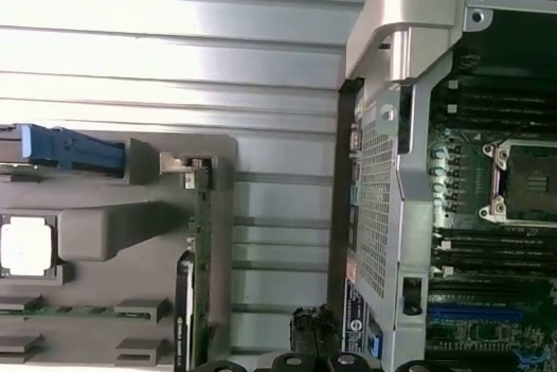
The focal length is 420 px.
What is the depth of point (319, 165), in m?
0.379
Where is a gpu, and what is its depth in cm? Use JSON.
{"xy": [182, 307], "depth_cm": 29.9}
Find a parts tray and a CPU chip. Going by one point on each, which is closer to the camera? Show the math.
Parts tray: pixel (95, 229), depth: about 23.0 cm
CPU chip: pixel (27, 245), depth: about 35.2 cm
Compare the depths: 23.0 < 35.2
Answer: parts tray
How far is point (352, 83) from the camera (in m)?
0.335
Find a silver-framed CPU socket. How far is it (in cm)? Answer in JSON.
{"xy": [534, 182], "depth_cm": 36.5}
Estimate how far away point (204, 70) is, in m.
0.373
